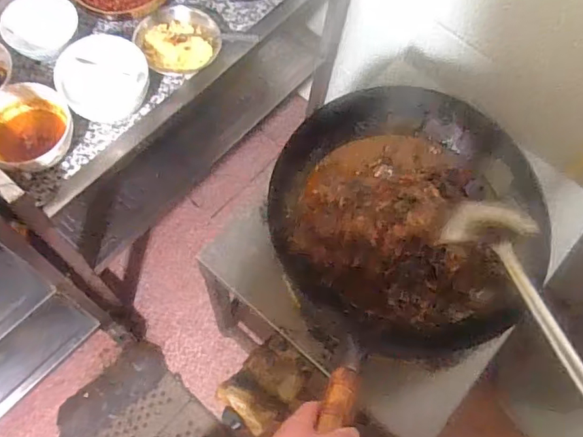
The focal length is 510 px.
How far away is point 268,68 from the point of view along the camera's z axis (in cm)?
135.5

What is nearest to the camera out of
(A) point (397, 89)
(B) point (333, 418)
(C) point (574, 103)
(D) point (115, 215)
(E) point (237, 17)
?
(B) point (333, 418)

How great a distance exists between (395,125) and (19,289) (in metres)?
0.73

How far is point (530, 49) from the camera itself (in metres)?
1.09

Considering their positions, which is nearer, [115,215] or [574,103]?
[574,103]

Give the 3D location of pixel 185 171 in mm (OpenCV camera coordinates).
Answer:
(-287, -124, 1356)

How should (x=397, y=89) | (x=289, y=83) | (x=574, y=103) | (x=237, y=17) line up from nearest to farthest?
(x=397, y=89) → (x=237, y=17) → (x=574, y=103) → (x=289, y=83)

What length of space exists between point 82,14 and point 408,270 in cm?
70.2

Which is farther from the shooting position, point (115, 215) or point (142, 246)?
point (142, 246)

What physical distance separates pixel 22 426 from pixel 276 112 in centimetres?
107.3

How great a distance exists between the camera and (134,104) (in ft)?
2.79

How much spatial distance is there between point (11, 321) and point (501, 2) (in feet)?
3.74

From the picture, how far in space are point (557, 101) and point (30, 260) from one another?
1.08m

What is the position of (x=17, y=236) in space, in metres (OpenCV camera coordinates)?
(-0.455, 0.031, 0.817)

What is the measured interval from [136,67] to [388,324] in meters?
0.58

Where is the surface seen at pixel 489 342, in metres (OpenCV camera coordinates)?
(0.275, 0.175, 0.717)

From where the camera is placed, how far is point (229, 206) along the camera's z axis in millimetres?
1498

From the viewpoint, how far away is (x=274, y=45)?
1.33m

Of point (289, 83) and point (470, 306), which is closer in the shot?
point (470, 306)

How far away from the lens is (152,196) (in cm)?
128.9

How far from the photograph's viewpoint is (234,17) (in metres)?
0.96

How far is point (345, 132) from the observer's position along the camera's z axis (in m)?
0.78

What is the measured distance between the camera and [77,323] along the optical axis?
112.1 centimetres
